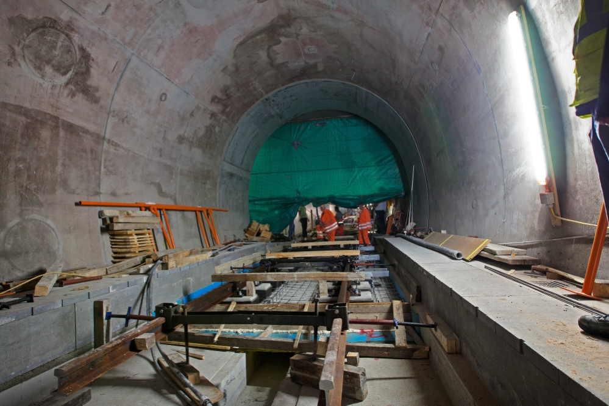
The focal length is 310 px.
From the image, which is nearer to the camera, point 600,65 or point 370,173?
point 600,65

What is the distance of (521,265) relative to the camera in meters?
4.15

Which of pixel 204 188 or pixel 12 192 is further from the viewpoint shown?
pixel 204 188

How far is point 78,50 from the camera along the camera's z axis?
16.5 feet

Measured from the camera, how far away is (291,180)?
13.1m

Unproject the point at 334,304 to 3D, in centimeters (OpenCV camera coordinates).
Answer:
(25, 83, 254)

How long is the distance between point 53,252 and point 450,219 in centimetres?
790

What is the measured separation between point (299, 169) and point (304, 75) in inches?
165

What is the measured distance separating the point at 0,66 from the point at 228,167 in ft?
22.5

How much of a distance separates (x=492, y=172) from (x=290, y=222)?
29.4 feet

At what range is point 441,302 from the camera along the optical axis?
3.43 meters

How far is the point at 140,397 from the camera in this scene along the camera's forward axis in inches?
113

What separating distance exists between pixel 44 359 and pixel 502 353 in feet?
13.6

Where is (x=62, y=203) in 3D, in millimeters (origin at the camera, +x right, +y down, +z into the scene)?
(-4060, 5, 5230)

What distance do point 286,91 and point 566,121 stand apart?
27.5 feet

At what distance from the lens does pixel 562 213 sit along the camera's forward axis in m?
3.63

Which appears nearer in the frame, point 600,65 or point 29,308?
point 600,65

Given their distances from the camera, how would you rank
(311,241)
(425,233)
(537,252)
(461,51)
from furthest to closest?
1. (311,241)
2. (425,233)
3. (461,51)
4. (537,252)

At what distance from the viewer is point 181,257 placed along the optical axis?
5855 mm

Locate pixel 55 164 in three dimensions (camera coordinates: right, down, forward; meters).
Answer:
(-4.12, -0.64, 5.17)

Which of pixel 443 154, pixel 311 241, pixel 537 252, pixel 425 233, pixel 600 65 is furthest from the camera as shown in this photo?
pixel 311 241

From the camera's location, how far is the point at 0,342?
2836 mm

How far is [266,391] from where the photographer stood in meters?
3.51
